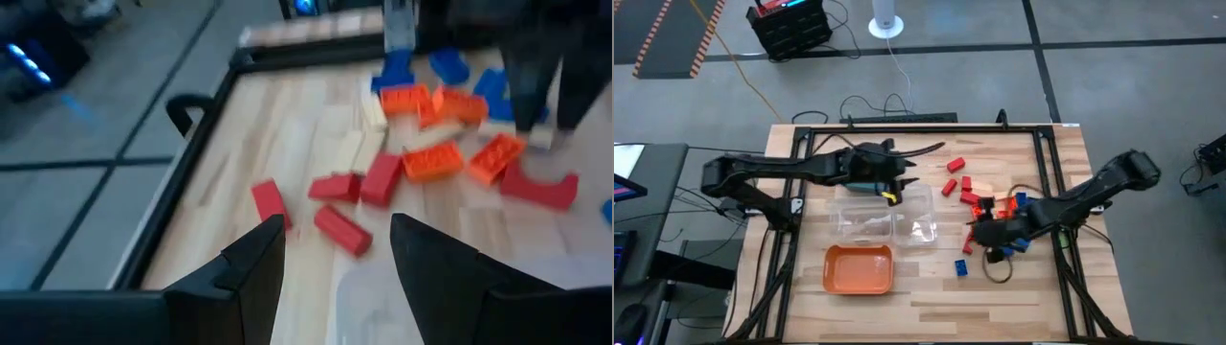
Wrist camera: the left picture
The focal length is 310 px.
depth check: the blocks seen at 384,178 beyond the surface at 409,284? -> yes
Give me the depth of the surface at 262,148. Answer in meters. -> about 0.468 meters
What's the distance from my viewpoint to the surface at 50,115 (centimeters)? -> about 251.4 centimeters
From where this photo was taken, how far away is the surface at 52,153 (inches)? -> about 84.9 inches
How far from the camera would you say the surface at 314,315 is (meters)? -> about 0.302 meters
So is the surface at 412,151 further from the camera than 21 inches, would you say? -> no
